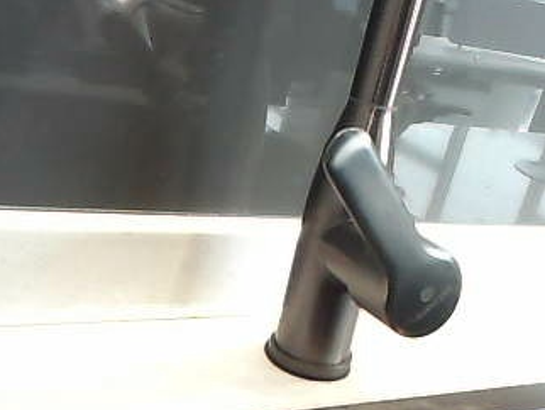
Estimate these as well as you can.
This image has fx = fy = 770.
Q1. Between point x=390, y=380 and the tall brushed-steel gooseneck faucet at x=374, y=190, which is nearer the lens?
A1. The tall brushed-steel gooseneck faucet at x=374, y=190.

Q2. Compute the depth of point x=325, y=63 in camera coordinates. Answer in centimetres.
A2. 45.2 centimetres.

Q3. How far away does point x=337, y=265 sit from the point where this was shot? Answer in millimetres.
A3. 359 millimetres.

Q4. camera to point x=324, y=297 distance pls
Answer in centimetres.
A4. 38.0 centimetres.

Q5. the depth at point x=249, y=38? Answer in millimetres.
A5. 424 millimetres.

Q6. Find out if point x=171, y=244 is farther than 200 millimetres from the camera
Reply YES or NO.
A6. YES.

